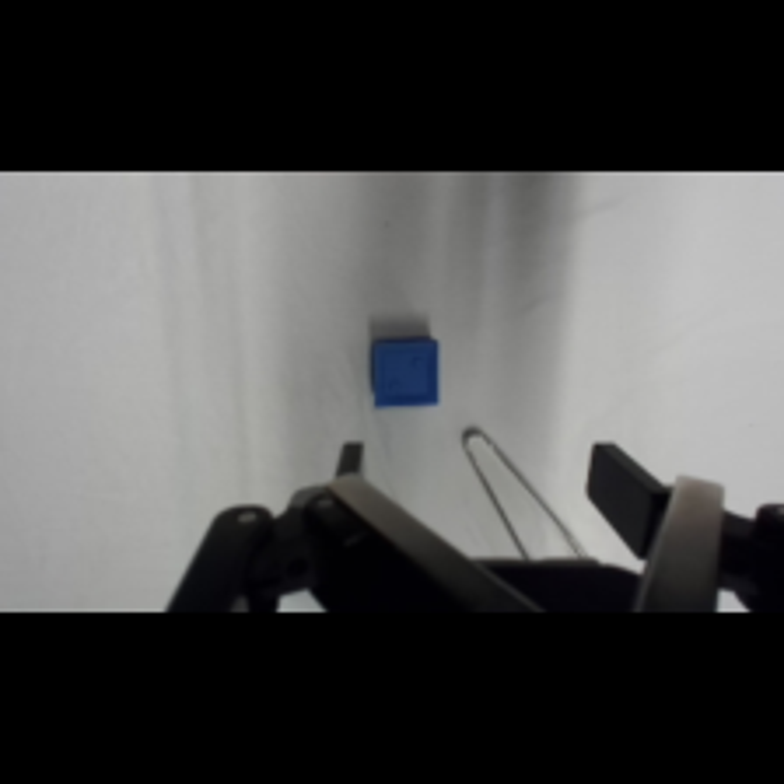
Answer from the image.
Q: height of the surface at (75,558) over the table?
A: Its height is 0.000 m.
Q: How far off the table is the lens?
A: The camera is at 0.408 m.
